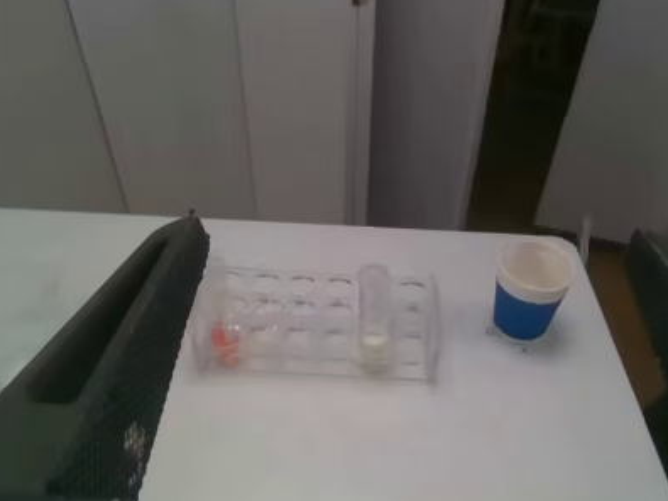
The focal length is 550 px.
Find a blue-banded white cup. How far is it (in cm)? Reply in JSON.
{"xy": [536, 269], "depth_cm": 55.1}
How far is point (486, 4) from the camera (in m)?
1.064
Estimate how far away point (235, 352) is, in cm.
54.3
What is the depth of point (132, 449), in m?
0.087
